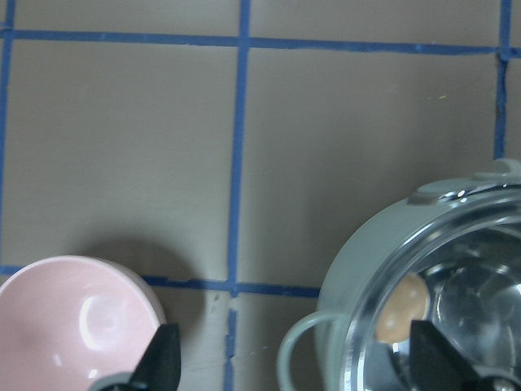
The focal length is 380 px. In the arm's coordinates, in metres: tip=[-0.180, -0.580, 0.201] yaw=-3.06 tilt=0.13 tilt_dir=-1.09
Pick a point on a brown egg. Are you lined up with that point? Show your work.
Brown egg: pixel (408, 301)
Spot straight below the gripper: (286, 259)
Error right in the picture ~ 0.092 m
Error up in the picture ~ -0.022 m
Picture right, in the arm's axes = (cos(yaw), sin(yaw)) = (cos(-3.06), sin(-3.06)) = (-0.997, -0.082)
Picture up, in the arm's axes = (-sin(yaw), cos(yaw)) = (0.082, -0.997)
Move = error right * picture right + error up * picture up = 0.092 * (-0.997, -0.082) + (-0.022) * (0.082, -0.997) = (-0.094, 0.014) m
Target = tip + move = (-0.180, -0.580) + (-0.094, 0.014) = (-0.274, -0.566) m
Length of the move = sqrt((-0.094)**2 + 0.014**2) = 0.095 m
Lined up (within 0.02 m)? 0.095 >= 0.02, so no
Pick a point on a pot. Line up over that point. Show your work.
Pot: pixel (429, 270)
Spot straight below the gripper: (286, 259)
Error right in the picture ~ 0.119 m
Error up in the picture ~ -0.004 m
Picture right, in the arm's axes = (cos(yaw), sin(yaw)) = (cos(-3.06), sin(-3.06)) = (-0.997, -0.082)
Picture up, in the arm's axes = (-sin(yaw), cos(yaw)) = (0.082, -0.997)
Move = error right * picture right + error up * picture up = 0.119 * (-0.997, -0.082) + (-0.004) * (0.082, -0.997) = (-0.119, -0.006) m
Target = tip + move = (-0.180, -0.580) + (-0.119, -0.006) = (-0.299, -0.586) m
Length of the move = sqrt((-0.119)**2 + (-0.006)**2) = 0.119 m
Lined up already (within 0.02 m)? 0.119 >= 0.02, so no
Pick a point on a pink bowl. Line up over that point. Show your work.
Pink bowl: pixel (80, 317)
Spot straight below the gripper: (286, 259)
Error right in the picture ~ -0.200 m
Error up in the picture ~ -0.055 m
Picture right, in the arm's axes = (cos(yaw), sin(yaw)) = (cos(-3.06), sin(-3.06)) = (-0.997, -0.082)
Picture up, in the arm's axes = (-sin(yaw), cos(yaw)) = (0.082, -0.997)
Move = error right * picture right + error up * picture up = -0.200 * (-0.997, -0.082) + (-0.055) * (0.082, -0.997) = (0.195, 0.071) m
Target = tip + move = (-0.180, -0.580) + (0.195, 0.071) = (0.015, -0.509) m
Length of the move = sqrt(0.195**2 + 0.071**2) = 0.208 m
Lined up already (within 0.02 m)? 0.208 >= 0.02, so no
